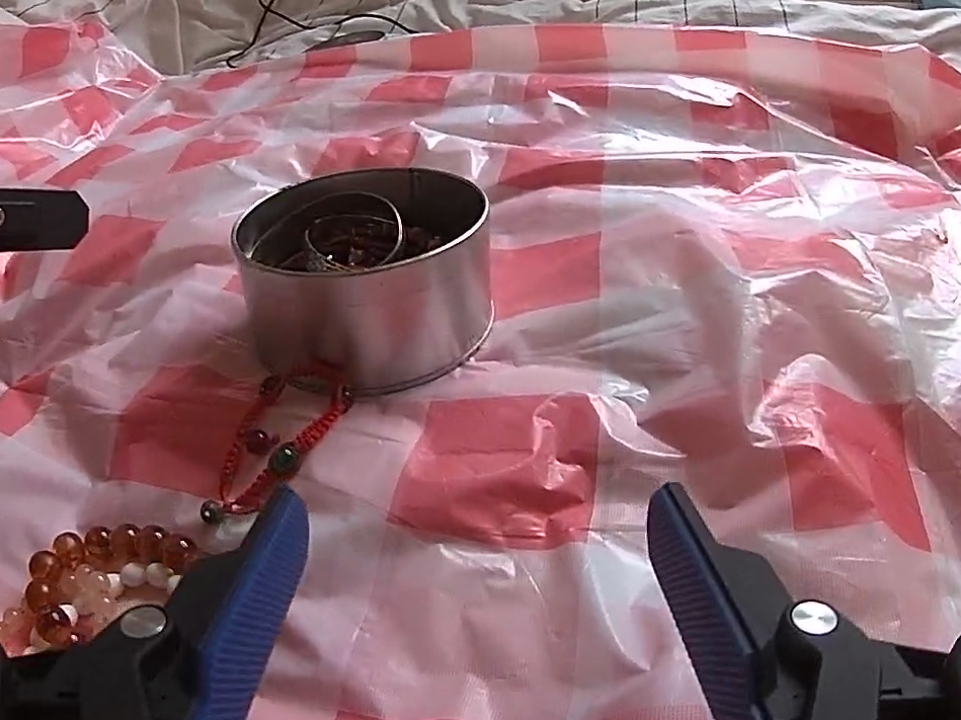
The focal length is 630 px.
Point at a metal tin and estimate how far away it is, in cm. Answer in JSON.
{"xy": [399, 324], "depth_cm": 20.6}
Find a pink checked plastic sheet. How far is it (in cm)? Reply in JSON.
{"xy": [956, 355], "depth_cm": 18.0}
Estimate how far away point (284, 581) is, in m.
0.103
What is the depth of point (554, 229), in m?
0.291
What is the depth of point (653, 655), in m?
0.127
